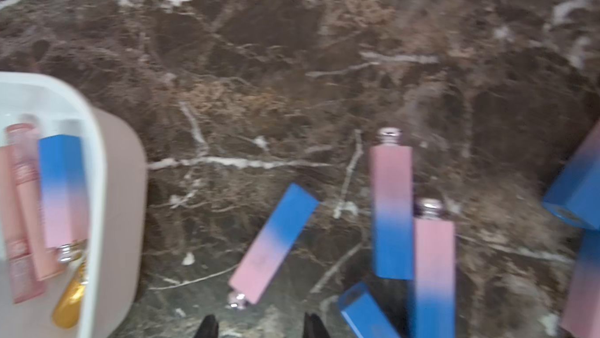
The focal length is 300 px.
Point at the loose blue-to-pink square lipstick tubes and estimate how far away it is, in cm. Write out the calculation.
Position in the image: (274, 243)
Edge pixels: (233, 307), (305, 191)
Apparent size = sqrt((305 - 233)**2 + (307 - 191)**2) = 137 px
Real size ~ 7.9 cm
Distance from the camera = focal length * real size / apparent size = 300 * 7.9 / 137 = 17.3 cm
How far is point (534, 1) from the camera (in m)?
0.18
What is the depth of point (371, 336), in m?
0.16
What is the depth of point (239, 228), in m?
0.20
